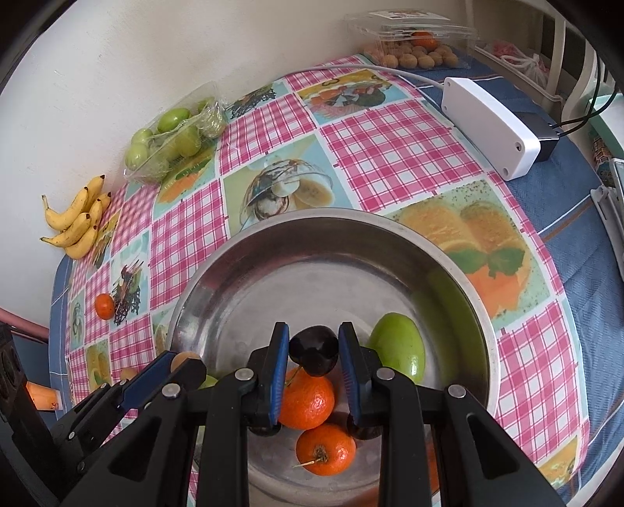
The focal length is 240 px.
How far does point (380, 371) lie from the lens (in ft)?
0.26

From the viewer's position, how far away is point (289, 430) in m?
0.15

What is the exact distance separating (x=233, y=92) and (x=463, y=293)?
43.4 centimetres

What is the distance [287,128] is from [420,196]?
0.17 metres

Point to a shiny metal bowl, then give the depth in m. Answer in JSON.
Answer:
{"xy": [458, 275], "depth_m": 0.117}

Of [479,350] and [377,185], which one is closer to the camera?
[479,350]

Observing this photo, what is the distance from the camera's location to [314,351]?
0.12 metres

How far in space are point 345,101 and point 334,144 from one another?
80 millimetres

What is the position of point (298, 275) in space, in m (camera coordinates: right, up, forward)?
(-0.009, -0.006, 0.181)

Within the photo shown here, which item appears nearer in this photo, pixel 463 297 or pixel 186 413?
pixel 186 413

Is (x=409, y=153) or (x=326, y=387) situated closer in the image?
(x=326, y=387)

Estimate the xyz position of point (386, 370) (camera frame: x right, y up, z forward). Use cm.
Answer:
(2.8, -3.8, 8.0)

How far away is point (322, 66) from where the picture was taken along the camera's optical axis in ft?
0.91

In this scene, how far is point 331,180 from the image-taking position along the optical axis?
20.4cm

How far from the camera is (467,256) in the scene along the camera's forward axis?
147mm

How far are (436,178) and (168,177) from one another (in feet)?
1.17

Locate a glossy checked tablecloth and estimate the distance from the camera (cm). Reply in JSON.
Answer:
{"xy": [410, 151], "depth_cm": 18.9}

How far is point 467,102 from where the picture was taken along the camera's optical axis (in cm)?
14.8

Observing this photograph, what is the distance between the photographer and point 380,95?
223 mm
